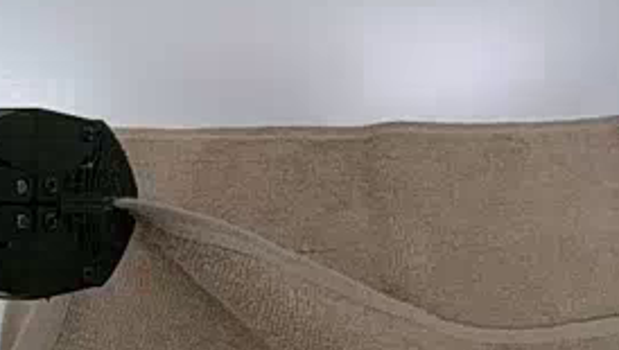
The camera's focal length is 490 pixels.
Prompt: Depth to the spot at <285, 109>, please. Give it in cm. Digits only.
Response: 43.0

Prompt: What's the distance from my viewpoint to the spot at <358, 71>, in cm? Digits only.
Response: 43.4

Prompt: please estimate depth for the spot at <150, 107>
Give it in cm. Digits only.
Response: 42.6

Prompt: What distance is the spot at <30, 59> from the camera at, in cm? Digits only.
Response: 42.8

Prompt: Give the depth of the spot at <416, 59> relative to the camera. Give it in cm. Digits only.
Response: 43.7

Prompt: What distance separates the spot at <342, 105> from the camera, in cm? Digits only.
Response: 43.2

Prompt: More than 30 centimetres between the camera and the spot at <337, 84>?
Response: yep

